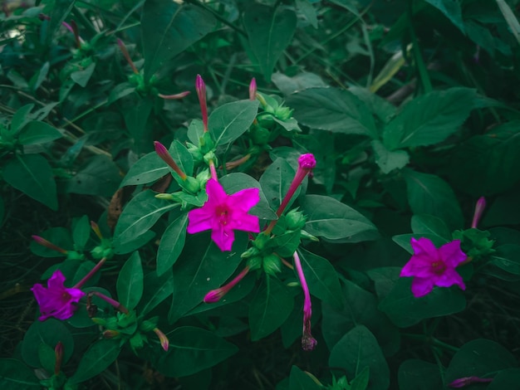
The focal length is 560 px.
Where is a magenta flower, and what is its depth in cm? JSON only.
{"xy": [225, 214], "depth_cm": 20.5}
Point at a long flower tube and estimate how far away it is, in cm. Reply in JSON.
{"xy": [306, 308], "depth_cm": 22.2}
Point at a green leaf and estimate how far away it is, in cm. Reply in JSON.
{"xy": [429, 119], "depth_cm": 30.5}
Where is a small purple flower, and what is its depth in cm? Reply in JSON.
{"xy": [434, 265], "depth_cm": 24.4}
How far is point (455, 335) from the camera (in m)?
0.314
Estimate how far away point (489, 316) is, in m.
0.319
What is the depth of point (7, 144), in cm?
27.4
